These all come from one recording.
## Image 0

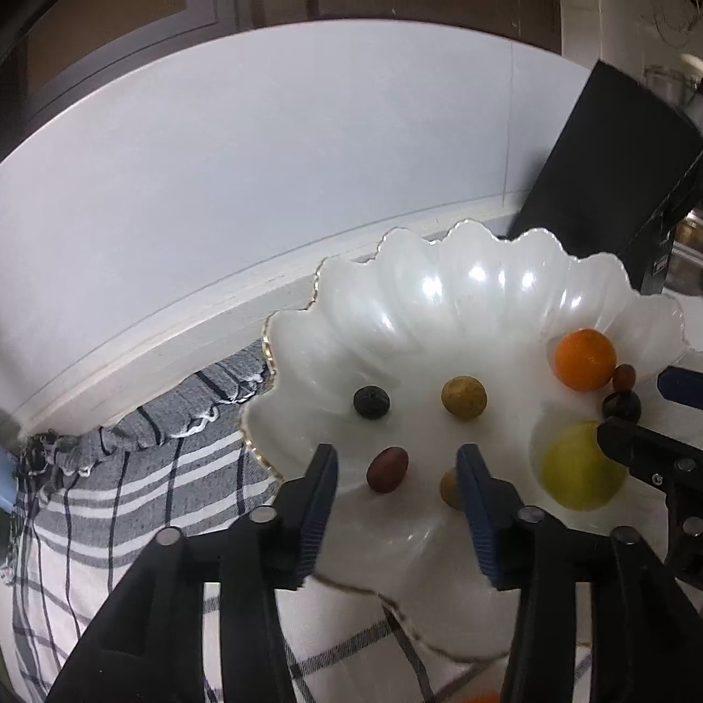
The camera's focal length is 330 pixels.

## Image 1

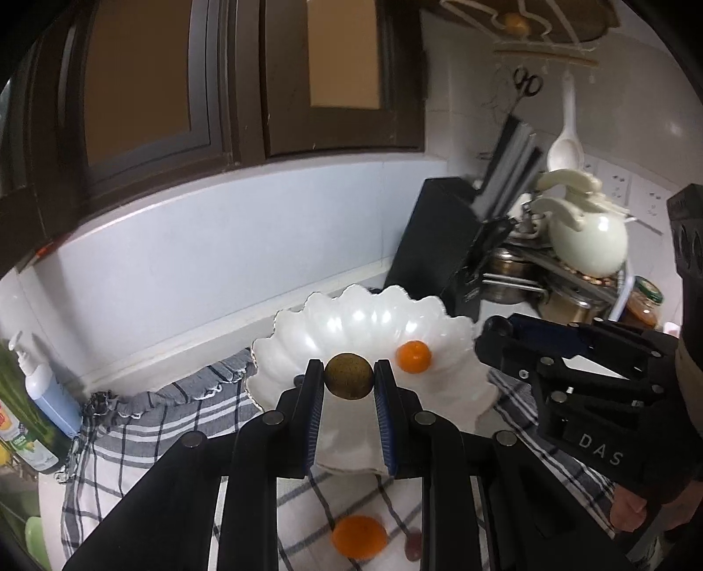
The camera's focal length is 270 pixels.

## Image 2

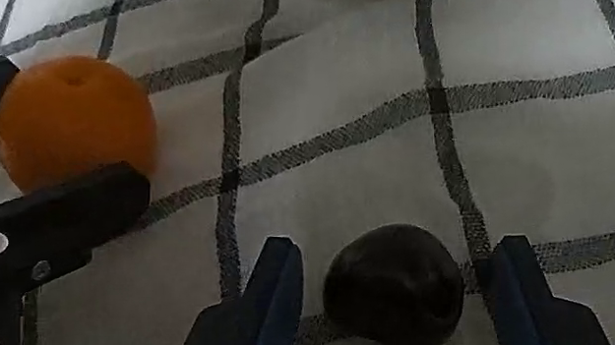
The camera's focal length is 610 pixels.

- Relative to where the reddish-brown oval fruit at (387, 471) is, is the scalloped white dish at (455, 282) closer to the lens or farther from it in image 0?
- Farther
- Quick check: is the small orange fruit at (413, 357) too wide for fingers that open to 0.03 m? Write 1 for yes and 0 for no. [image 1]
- 1
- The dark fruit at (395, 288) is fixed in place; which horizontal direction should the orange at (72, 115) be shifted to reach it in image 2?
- Right
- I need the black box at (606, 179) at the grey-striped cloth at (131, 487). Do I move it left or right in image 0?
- Left
